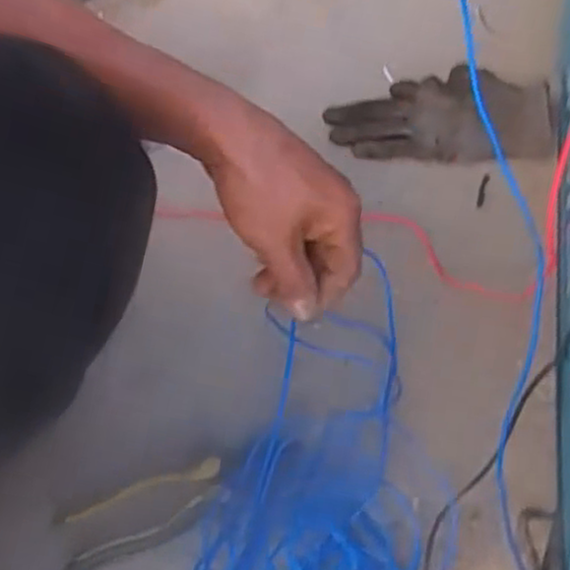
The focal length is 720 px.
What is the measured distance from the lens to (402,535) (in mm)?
556

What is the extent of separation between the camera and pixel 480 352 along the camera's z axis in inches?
24.70

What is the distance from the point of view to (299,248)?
43.5cm

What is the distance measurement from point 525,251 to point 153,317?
0.331 metres

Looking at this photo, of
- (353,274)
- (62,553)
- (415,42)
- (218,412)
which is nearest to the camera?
(353,274)

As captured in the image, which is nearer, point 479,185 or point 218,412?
point 218,412

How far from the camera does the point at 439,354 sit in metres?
0.636

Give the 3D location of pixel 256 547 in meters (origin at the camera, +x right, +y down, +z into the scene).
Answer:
(-0.022, 0.198, 0.548)

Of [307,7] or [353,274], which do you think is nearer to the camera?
[353,274]

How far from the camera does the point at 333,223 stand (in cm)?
43.2

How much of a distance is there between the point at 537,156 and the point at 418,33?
0.201 m

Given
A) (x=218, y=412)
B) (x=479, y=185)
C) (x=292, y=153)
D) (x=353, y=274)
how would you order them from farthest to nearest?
(x=479, y=185) → (x=218, y=412) → (x=353, y=274) → (x=292, y=153)

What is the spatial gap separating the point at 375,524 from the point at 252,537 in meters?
0.095

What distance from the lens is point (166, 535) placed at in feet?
1.804

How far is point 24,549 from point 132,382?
147 mm

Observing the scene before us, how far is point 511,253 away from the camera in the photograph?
646mm

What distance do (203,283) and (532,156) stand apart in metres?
0.335

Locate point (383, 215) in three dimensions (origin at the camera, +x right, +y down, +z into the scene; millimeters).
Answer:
(91, -65, 674)

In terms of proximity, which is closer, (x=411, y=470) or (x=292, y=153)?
(x=292, y=153)

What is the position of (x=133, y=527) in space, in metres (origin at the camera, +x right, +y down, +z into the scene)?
(-0.115, 0.184, 0.549)

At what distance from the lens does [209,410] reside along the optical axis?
591mm

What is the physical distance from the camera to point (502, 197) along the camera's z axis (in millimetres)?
695

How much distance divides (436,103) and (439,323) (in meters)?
0.218
